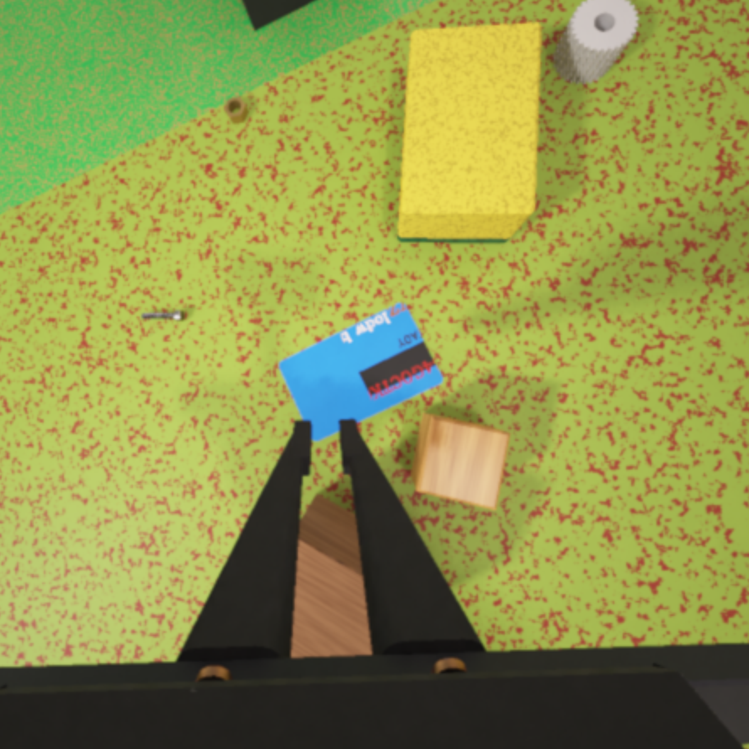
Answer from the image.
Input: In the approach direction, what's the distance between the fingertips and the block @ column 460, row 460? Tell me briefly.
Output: Approx. 0.8 inches.
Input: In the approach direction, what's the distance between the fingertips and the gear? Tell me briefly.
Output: Approx. 4.2 inches.
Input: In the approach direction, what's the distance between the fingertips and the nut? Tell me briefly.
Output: Approx. 5.7 inches.
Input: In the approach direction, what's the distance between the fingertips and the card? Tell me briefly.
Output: Approx. 3.1 inches.
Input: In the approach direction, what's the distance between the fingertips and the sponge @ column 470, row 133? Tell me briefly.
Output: Approx. 3.0 inches.
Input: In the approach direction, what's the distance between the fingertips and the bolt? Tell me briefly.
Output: Approx. 4.0 inches.
